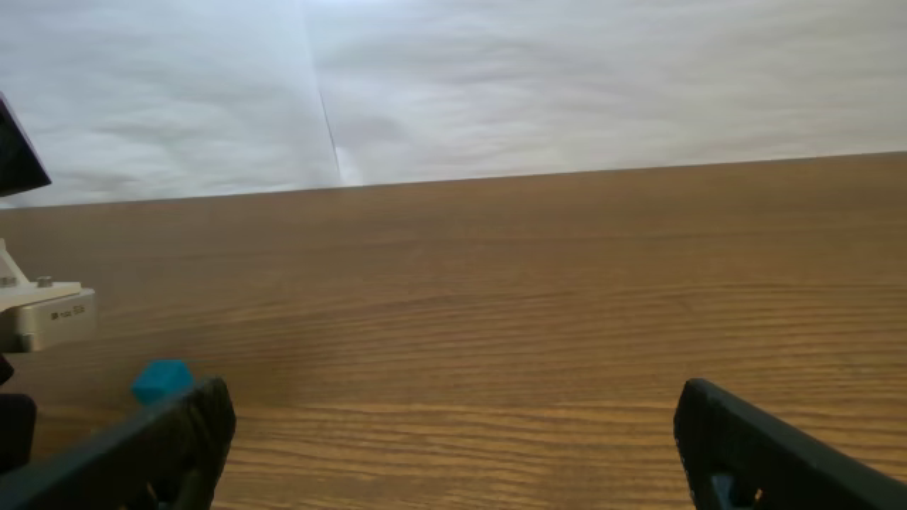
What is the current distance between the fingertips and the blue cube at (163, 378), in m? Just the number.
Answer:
0.316
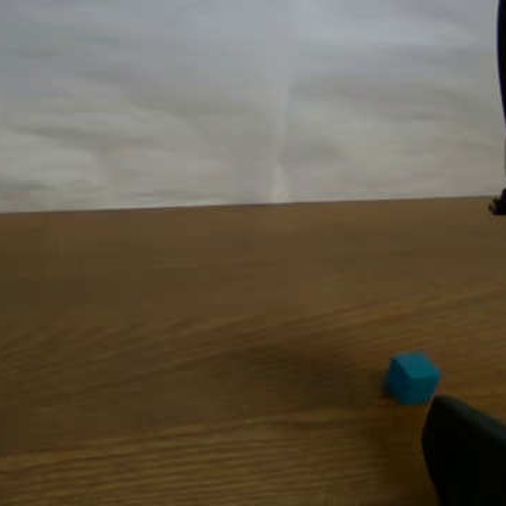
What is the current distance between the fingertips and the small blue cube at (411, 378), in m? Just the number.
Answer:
0.290
